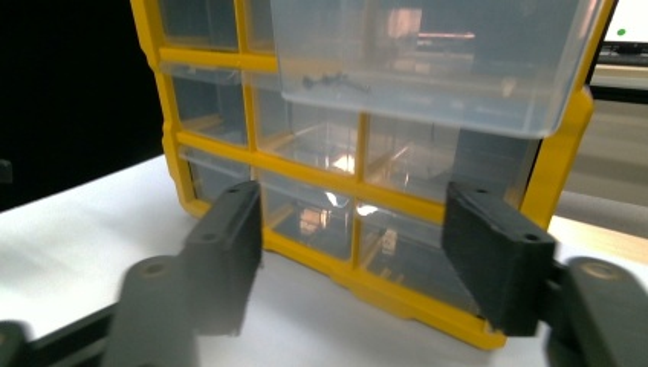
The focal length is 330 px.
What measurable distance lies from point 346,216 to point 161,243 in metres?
0.237

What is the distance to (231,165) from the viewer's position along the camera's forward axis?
358 millimetres

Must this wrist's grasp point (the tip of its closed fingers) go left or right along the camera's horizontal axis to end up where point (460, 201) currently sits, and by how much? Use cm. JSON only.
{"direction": "right", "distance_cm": 3.2}

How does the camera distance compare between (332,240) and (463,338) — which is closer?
(463,338)

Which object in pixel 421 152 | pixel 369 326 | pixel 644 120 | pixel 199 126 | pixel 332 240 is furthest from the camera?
pixel 644 120

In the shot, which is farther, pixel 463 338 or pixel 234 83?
pixel 234 83

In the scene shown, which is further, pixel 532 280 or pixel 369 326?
pixel 369 326

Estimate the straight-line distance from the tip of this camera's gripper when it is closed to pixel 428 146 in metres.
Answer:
0.145

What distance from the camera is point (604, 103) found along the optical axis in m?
1.227

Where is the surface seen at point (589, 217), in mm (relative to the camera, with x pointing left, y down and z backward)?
(-1030, 136, -1276)

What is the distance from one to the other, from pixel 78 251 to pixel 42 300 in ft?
0.243

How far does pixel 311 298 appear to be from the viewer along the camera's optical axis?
325mm

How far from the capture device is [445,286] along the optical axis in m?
0.283

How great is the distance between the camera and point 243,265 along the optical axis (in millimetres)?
83

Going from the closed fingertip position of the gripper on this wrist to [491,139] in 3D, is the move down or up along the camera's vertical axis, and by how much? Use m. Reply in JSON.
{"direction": "up", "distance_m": 0.034}

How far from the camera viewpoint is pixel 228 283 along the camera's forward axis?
0.241 ft

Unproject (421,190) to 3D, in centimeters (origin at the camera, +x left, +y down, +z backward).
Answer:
(-7.5, 0.6, -25.4)

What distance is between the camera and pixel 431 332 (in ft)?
0.955

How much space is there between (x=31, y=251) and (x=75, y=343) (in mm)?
432

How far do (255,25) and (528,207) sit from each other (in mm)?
248

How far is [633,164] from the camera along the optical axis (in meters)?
1.257

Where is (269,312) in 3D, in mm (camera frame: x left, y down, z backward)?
(50, 121, -309)

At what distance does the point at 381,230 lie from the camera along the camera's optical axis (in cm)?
29.5

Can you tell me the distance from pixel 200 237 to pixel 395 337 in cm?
26.2

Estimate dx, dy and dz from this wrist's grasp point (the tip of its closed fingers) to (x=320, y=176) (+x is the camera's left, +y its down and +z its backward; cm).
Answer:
(1.2, -1.2, -18.5)

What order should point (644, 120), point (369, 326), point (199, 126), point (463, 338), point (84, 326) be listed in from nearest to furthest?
point (84, 326), point (463, 338), point (369, 326), point (199, 126), point (644, 120)
